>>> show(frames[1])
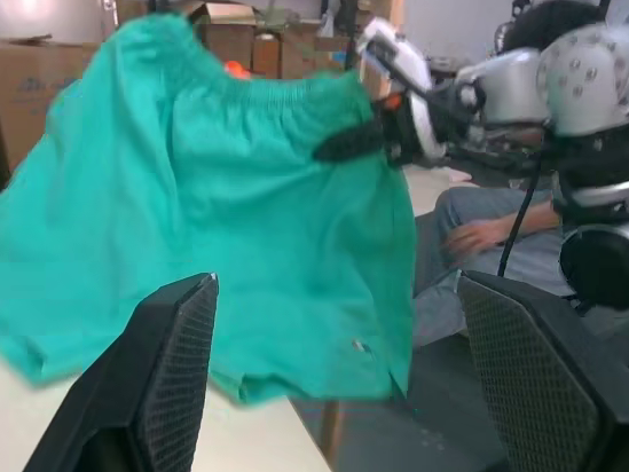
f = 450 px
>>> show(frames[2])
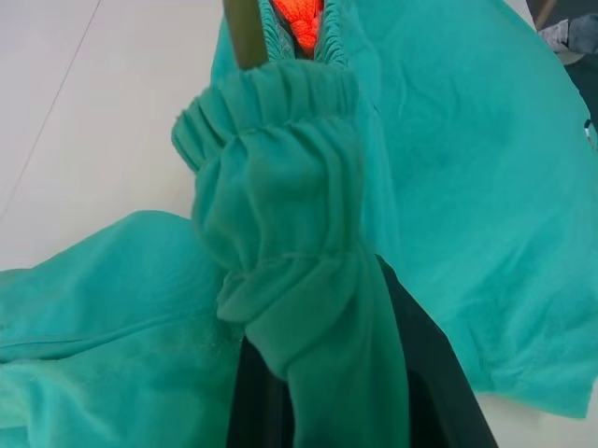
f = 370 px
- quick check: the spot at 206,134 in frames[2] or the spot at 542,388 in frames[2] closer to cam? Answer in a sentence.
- Weighing the spot at 206,134 in frames[2] against the spot at 542,388 in frames[2] for camera distance, the nearer is the spot at 206,134 in frames[2].
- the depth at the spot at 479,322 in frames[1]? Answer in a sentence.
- The range from the camera to the spot at 479,322 in frames[1] is 9.6 centimetres.
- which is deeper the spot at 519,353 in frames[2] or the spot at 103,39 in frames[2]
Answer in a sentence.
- Of the two, the spot at 519,353 in frames[2] and the spot at 103,39 in frames[2], the farther is the spot at 103,39 in frames[2].
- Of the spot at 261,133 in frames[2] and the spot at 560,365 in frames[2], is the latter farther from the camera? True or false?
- true
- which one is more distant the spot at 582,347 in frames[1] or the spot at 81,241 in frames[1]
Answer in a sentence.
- Of the spot at 582,347 in frames[1] and the spot at 81,241 in frames[1], the one with the larger depth is the spot at 81,241 in frames[1].
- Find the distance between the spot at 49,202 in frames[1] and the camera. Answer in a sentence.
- Judging by eye, the spot at 49,202 in frames[1] is 37.6 centimetres from the camera.
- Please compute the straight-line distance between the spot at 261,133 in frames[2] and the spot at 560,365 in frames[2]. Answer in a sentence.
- The straight-line distance between the spot at 261,133 in frames[2] and the spot at 560,365 in frames[2] is 16.3 centimetres.
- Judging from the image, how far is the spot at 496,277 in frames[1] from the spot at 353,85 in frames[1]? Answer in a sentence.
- The straight-line distance between the spot at 496,277 in frames[1] and the spot at 353,85 in frames[1] is 30.1 centimetres.
